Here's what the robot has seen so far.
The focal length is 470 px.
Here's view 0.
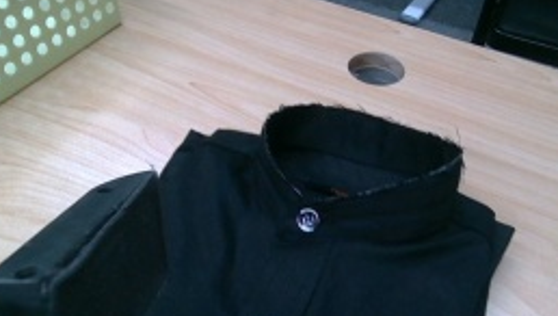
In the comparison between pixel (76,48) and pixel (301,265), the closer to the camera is pixel (301,265).
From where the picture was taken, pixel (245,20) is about 460 millimeters away.
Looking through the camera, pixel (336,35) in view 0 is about 441 millimeters away.
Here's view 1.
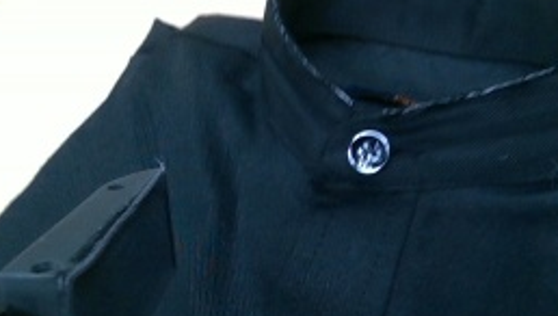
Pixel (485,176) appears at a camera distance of 120 millimeters.
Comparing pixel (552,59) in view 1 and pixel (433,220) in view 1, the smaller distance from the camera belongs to pixel (433,220) in view 1.
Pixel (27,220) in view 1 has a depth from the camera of 137 millimeters.
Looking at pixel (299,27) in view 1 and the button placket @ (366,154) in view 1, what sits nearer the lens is the button placket @ (366,154) in view 1.
